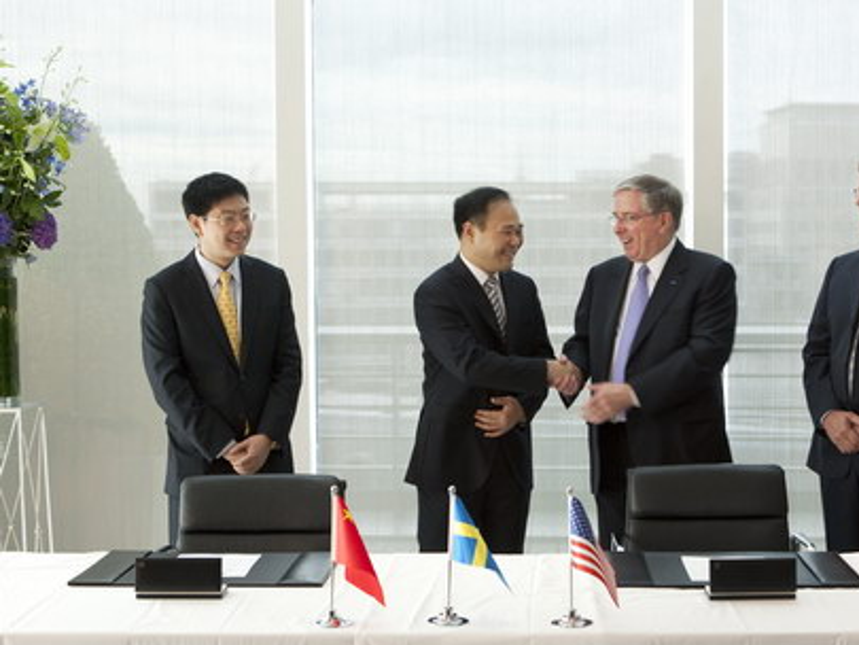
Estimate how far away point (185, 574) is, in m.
3.059
